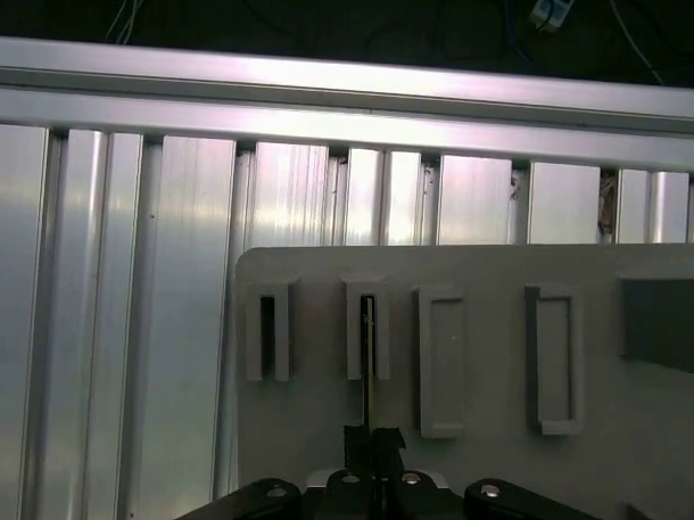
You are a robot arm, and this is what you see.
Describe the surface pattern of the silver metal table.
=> It has long parallel ridges and grooves running along it.
The spot near 365,345: less than 9.1 centimeters from camera? Reply YES or NO.
=> NO
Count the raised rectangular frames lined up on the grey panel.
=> Four frames
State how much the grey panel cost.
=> I can't tell the grey panel's price from a photo.
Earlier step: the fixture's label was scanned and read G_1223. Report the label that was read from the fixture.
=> G_1223
